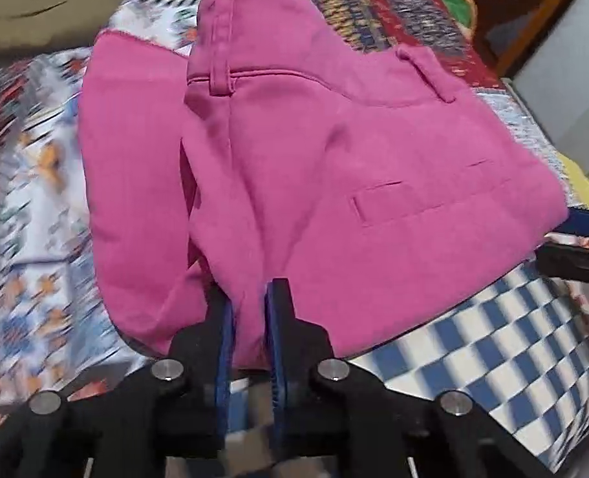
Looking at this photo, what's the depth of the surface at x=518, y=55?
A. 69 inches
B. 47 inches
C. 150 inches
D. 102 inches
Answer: B
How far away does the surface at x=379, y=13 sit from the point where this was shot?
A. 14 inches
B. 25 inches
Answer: A
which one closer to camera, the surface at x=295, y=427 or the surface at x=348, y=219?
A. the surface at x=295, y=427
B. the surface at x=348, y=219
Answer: A
